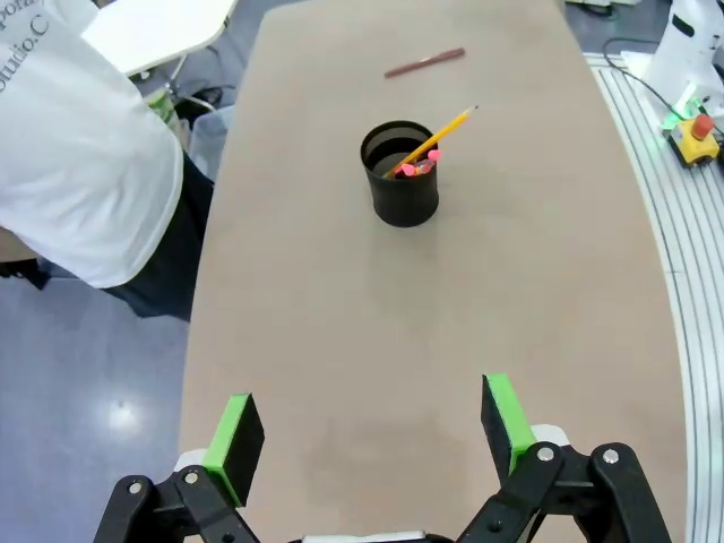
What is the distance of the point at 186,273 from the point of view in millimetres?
729

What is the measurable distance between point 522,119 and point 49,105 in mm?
644

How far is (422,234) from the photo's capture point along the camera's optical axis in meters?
0.488

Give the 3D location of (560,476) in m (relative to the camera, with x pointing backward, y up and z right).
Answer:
(-0.088, -0.050, 0.050)

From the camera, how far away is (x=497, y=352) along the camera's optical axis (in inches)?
16.66

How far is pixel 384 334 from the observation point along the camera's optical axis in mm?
454

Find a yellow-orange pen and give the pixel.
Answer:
(456,122)

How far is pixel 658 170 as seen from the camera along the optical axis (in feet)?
1.986

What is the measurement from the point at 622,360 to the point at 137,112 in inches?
29.77

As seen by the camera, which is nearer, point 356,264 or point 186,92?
point 356,264

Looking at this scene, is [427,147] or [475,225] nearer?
[427,147]

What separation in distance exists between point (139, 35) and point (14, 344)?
204.1 centimetres

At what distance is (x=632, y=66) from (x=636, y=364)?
2.318 ft

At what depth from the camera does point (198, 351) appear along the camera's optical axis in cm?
48.5

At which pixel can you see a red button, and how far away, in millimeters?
(700, 123), 515 millimeters

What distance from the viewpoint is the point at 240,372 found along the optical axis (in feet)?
1.528

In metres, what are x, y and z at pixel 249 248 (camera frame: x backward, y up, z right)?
(-0.524, 0.042, -0.151)

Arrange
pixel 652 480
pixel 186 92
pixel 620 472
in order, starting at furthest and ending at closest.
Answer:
pixel 186 92
pixel 652 480
pixel 620 472

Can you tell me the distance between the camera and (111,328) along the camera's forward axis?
5.467 ft
